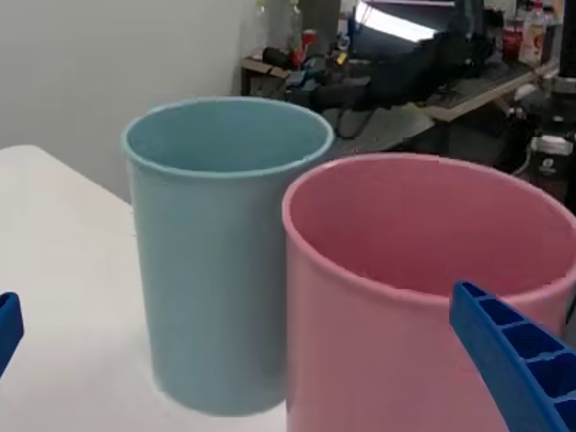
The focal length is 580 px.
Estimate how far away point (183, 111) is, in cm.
50.9
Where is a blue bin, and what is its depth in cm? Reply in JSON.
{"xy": [225, 254], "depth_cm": 40.5}
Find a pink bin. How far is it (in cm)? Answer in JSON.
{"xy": [422, 371], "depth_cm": 27.1}
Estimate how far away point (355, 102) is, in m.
0.67
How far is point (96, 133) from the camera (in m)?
1.70
